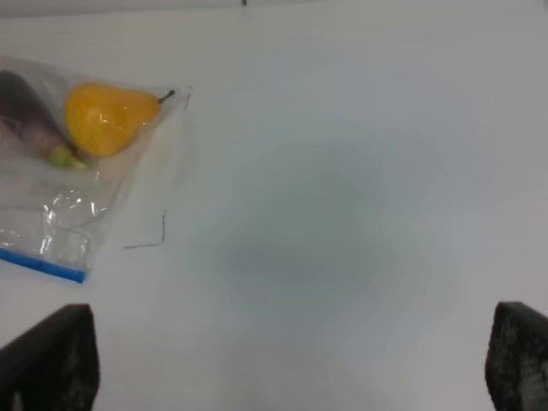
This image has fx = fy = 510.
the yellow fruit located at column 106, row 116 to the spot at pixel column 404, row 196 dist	292 mm
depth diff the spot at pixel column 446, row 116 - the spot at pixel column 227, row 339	125 mm
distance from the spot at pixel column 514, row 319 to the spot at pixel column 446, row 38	564 mm
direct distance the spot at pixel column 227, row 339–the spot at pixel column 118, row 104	256 mm
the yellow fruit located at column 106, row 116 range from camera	500 mm
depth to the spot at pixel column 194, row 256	451 mm
